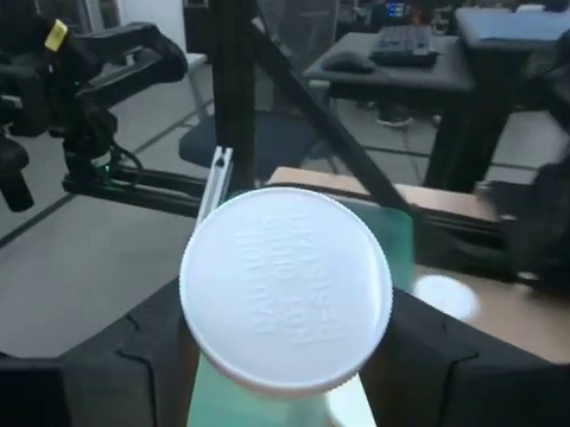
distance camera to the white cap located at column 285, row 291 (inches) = 3.0
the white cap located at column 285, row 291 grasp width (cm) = 4.2
